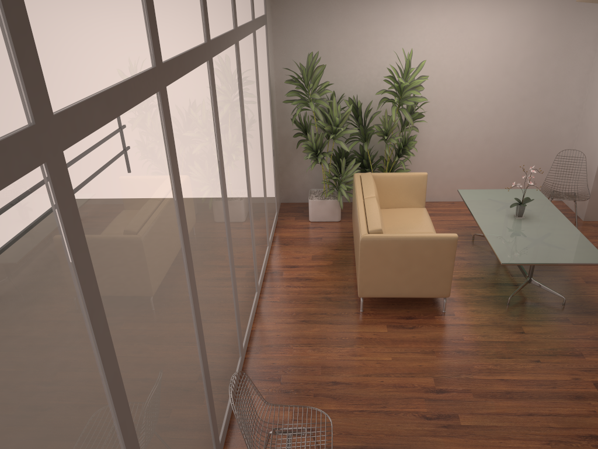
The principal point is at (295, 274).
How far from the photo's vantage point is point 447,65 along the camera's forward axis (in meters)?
6.47

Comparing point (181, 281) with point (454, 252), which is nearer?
point (181, 281)

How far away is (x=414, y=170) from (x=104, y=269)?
608 cm

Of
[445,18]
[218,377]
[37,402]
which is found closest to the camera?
[37,402]

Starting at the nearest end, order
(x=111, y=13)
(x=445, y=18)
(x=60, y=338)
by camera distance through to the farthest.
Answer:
(x=60, y=338)
(x=111, y=13)
(x=445, y=18)

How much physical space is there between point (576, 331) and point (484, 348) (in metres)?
0.90

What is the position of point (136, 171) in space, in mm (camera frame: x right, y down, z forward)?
(-613, -401, 1997)

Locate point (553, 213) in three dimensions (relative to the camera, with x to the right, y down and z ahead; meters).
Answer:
(2.74, -0.65, 5.46)

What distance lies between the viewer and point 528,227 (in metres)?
5.18

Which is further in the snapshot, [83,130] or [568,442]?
[568,442]

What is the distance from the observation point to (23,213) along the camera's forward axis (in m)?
1.27

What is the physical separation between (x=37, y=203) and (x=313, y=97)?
16.6 ft

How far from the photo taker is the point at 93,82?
1636 millimetres

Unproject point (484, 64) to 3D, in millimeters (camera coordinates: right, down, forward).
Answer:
(2370, -2625, 6432)

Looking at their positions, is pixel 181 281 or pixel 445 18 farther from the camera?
pixel 445 18

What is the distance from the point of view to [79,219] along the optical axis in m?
1.53

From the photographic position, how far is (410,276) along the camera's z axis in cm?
474

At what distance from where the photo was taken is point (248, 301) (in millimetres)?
4620

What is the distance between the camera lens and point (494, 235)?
199 inches

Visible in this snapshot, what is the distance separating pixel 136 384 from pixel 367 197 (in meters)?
3.82

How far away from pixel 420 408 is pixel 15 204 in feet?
10.7

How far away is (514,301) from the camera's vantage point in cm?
504

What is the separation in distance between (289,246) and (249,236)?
1620 millimetres
